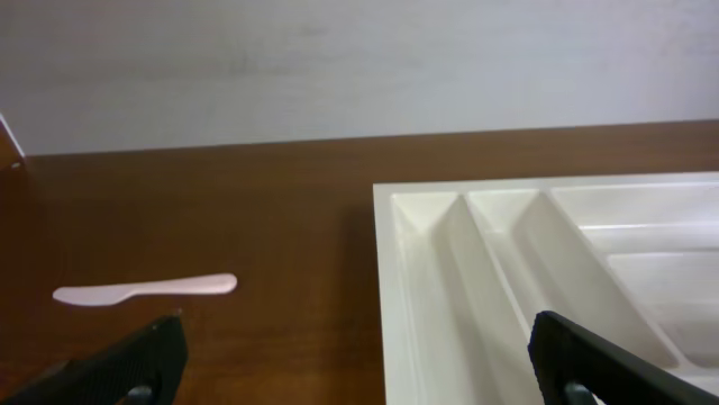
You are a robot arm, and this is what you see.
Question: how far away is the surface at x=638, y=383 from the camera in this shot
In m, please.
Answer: Around 0.06 meters

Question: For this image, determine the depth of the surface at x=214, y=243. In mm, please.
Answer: Around 397 millimeters

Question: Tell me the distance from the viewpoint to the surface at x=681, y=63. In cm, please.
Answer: Around 58 centimeters

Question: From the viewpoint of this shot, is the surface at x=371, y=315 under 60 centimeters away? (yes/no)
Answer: Yes

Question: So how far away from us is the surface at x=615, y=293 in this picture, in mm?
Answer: Around 248 millimeters

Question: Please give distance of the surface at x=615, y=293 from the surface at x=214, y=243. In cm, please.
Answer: Around 37 centimeters

